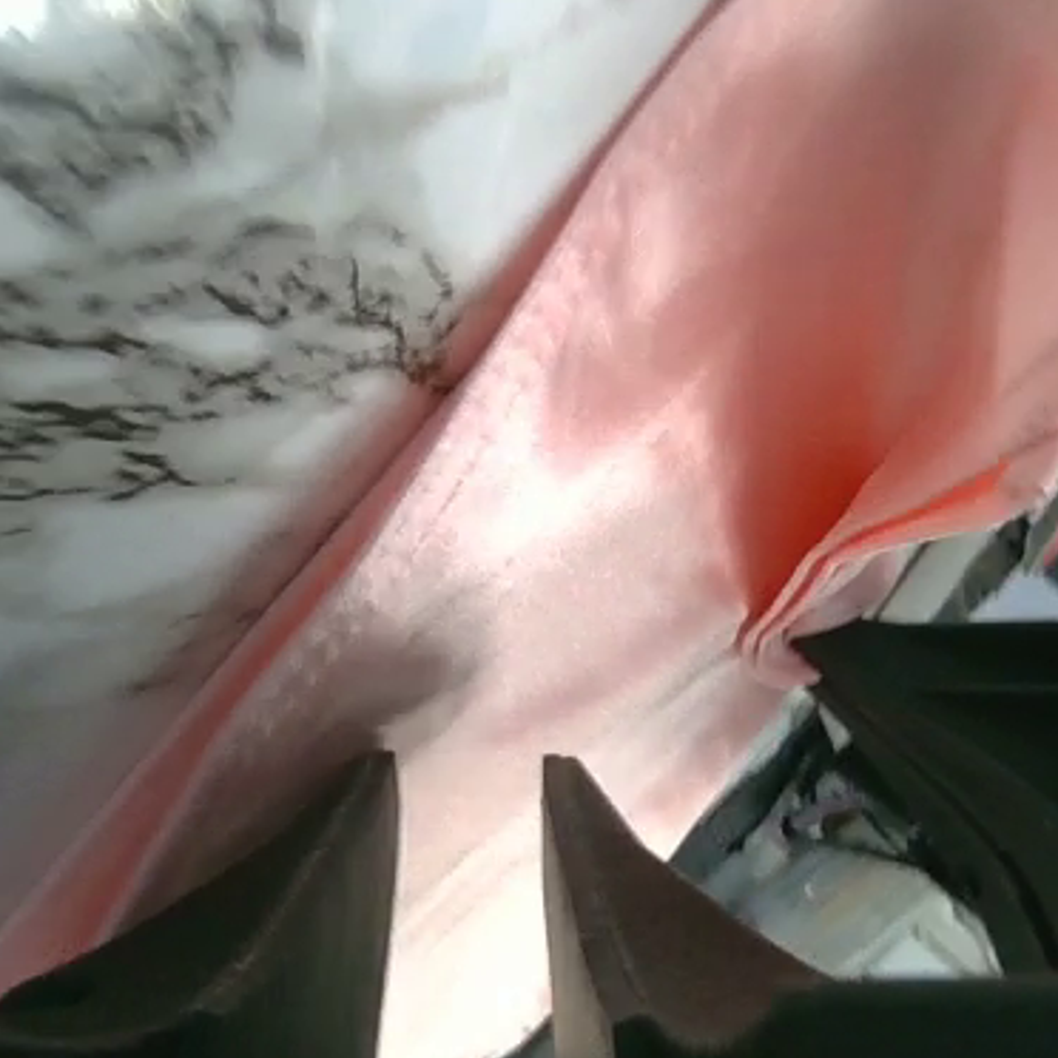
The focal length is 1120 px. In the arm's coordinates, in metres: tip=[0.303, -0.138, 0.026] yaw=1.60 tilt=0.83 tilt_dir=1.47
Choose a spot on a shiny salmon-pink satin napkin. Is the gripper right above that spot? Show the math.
Shiny salmon-pink satin napkin: pixel (948, 197)
Going straight down, the gripper lands at: (414, 740)
Error right in the image: about 0.080 m
Error up in the image: about 0.053 m
Image right, in the arm's axes = (cos(yaw), sin(yaw)) = (cos(1.60), sin(1.60)) = (-0.029, 1.000)
Image up, in the arm's axes = (-sin(yaw), cos(yaw)) = (-1.000, -0.029)
Move = error right * image right + error up * image up = 0.080 * (-0.029, 1.000) + 0.053 * (-1.000, -0.029) = (-0.055, 0.078) m
Target = tip + move = (0.303, -0.138) + (-0.055, 0.078) = (0.248, -0.060) m
Length of the move = sqrt((-0.055)^2 + 0.078^2) = 0.095 m
Lined up (within 0.02 m)? 0.095 >= 0.02, so no
